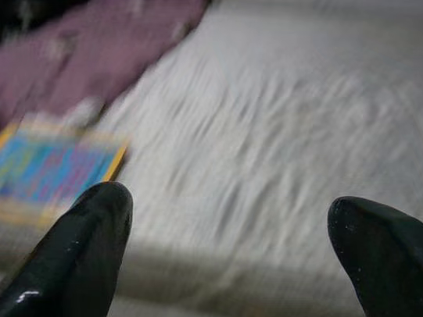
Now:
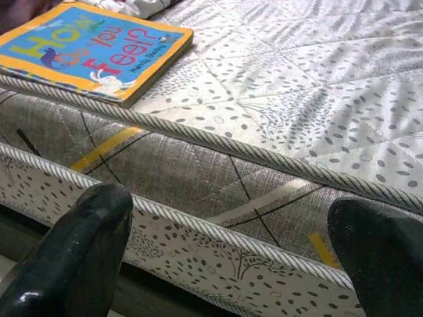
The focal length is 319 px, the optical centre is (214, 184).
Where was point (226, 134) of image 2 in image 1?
[171, 238]
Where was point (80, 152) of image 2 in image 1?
hidden
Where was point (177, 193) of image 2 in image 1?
[140, 291]
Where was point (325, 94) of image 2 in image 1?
[240, 186]
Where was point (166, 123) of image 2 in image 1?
hidden
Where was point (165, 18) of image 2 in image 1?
[100, 124]
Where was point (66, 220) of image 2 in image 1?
on the gripper
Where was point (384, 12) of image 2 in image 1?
[276, 96]
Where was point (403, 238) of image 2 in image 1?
on the gripper
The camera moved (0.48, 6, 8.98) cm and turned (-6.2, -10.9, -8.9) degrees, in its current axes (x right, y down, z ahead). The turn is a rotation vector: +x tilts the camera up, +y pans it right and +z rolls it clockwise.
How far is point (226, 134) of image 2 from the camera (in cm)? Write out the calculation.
Same point in image 1: (171, 238)
Lens distortion: small
With the camera's turn undone = (171, 238) rotated by (6.2, 10.9, 8.9) degrees = (227, 200)
Disparity in y = 200 - 134 = 66 px
Pixels from centre = 200 - 184 = 16 px
Depth = (focal length * move down - pixels from centre * move ahead) / disparity = (319 * 6 - 16 * 8.98) / 66 = (1914 - 143.68) / 66 = 1770.32 / 66 = 26.8 cm
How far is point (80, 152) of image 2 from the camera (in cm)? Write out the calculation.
Same point in image 1: hidden, so can't triangulate
Depth ~ 29.0 cm
